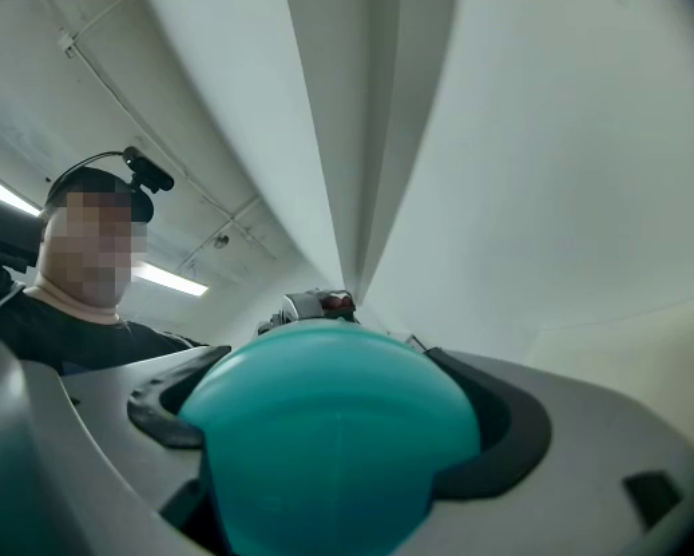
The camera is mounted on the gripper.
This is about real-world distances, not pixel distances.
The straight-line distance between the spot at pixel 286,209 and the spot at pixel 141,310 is 315.2 cm.
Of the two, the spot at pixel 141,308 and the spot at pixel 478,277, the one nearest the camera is the spot at pixel 478,277.
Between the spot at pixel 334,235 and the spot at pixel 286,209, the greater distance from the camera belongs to the spot at pixel 286,209.
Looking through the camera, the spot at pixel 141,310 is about 225.4 cm away.
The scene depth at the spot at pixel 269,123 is 43.3 cm.
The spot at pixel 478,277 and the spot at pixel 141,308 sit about 393.4 cm from each other.
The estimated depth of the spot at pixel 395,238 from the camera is 76.3 cm.
